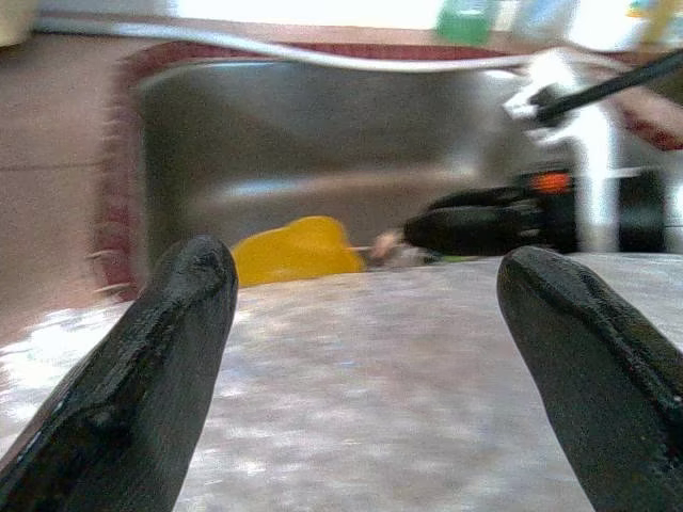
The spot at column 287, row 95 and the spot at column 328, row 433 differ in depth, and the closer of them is the spot at column 328, row 433.
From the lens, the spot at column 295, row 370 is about 4 inches away.
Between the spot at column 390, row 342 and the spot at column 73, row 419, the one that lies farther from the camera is the spot at column 390, row 342.
